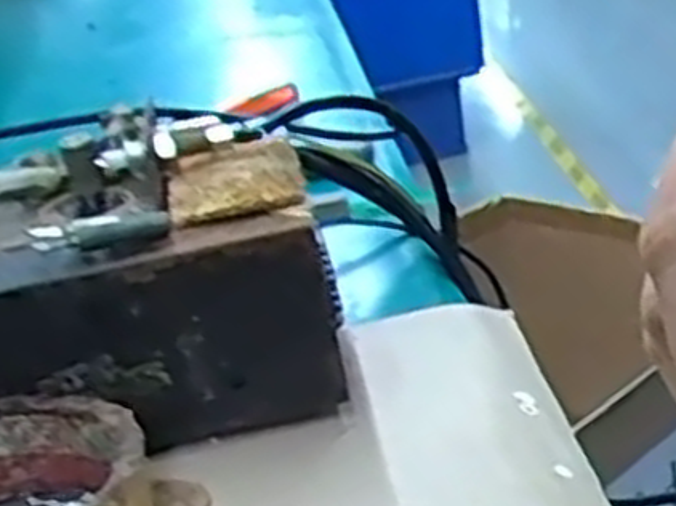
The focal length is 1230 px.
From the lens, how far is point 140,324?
0.382 metres

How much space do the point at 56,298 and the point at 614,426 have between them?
765mm

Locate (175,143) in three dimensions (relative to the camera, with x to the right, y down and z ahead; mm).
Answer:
(-53, -36, 417)

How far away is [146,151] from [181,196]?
29 millimetres

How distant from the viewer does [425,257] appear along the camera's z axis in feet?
1.694

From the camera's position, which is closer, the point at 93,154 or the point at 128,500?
the point at 128,500

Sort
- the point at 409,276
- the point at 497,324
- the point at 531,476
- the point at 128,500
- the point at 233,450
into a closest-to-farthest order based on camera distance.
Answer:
the point at 128,500 → the point at 531,476 → the point at 233,450 → the point at 497,324 → the point at 409,276

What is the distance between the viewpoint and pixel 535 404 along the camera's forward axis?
399 millimetres

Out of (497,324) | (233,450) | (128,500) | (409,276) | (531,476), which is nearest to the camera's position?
(128,500)

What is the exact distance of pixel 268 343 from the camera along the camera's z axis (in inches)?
15.34

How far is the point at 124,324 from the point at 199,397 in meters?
0.034

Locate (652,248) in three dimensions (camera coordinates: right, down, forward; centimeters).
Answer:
(4.4, -0.1, 17.0)

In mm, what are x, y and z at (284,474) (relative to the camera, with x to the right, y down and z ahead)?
(-17, 69, 386)

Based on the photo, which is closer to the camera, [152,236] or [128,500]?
[128,500]

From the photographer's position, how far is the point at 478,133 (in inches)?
112.56

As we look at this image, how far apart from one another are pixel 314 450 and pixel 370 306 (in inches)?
4.75

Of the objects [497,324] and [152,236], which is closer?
[152,236]

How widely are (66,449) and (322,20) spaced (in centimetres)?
57.1

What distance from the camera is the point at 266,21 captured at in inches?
36.57

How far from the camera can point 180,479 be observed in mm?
384

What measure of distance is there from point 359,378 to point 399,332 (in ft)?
0.114

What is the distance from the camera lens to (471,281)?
530 mm

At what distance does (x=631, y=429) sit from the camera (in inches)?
42.04
